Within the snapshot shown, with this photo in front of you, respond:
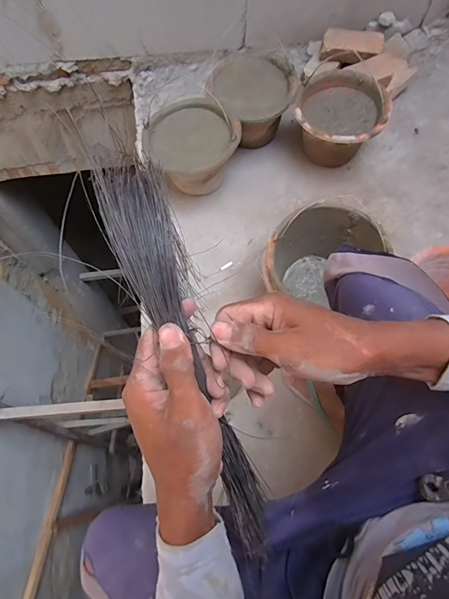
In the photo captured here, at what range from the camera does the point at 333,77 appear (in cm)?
103.1

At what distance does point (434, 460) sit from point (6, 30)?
59.66 inches

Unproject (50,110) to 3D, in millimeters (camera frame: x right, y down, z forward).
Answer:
(-658, -714, 1377)

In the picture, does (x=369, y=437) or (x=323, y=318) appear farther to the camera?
(x=369, y=437)

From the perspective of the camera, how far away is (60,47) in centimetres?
116.0

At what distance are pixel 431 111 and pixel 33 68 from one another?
1290 millimetres

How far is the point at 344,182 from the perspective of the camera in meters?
1.01

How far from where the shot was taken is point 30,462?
6.561 ft

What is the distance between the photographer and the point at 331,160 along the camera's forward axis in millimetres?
1040

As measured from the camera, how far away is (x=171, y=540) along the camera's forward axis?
0.26 meters

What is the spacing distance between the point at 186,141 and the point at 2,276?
1537 mm

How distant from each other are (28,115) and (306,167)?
1076 millimetres

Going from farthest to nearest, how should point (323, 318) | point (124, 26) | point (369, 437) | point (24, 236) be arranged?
1. point (24, 236)
2. point (124, 26)
3. point (369, 437)
4. point (323, 318)

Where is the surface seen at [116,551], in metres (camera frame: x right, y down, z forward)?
(-0.153, 0.357, 0.515)

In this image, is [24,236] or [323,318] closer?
[323,318]

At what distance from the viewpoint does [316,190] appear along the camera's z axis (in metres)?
1.03

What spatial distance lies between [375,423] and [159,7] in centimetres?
130.0

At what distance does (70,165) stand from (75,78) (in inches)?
16.93

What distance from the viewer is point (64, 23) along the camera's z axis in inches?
43.51

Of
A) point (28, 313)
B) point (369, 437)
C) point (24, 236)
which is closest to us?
point (369, 437)

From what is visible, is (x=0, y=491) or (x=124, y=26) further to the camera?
(x=0, y=491)

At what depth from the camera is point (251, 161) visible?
1.08 m

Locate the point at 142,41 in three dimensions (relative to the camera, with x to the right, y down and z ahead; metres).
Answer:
(-0.267, -0.843, 1.189)
